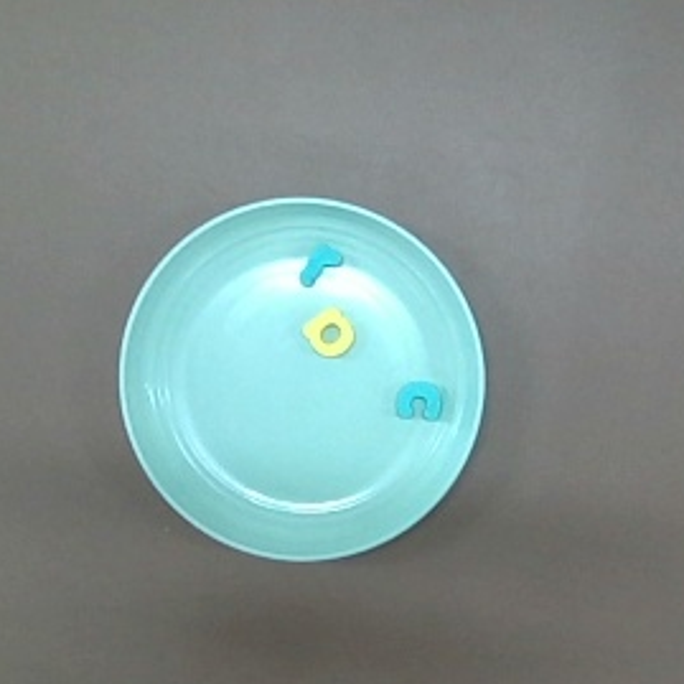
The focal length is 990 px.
<question>For a two-finger grasp, how wide is the round mint-green plate located at (291,443)?</question>
<answer>198mm</answer>
